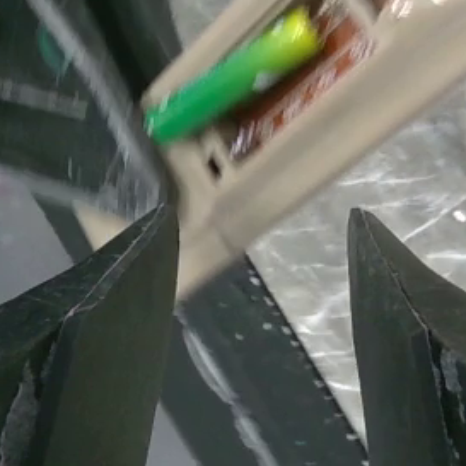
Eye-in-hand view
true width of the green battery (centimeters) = 1.1
